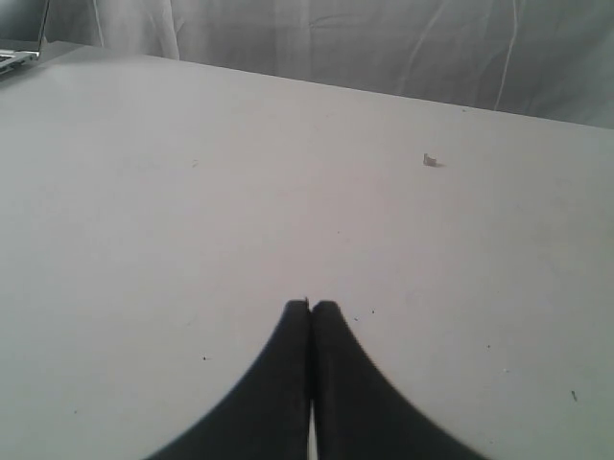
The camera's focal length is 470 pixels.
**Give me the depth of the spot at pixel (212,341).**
~29.3 centimeters

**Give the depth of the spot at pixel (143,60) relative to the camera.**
~74.0 centimeters

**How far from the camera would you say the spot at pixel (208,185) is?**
~44.3 centimeters

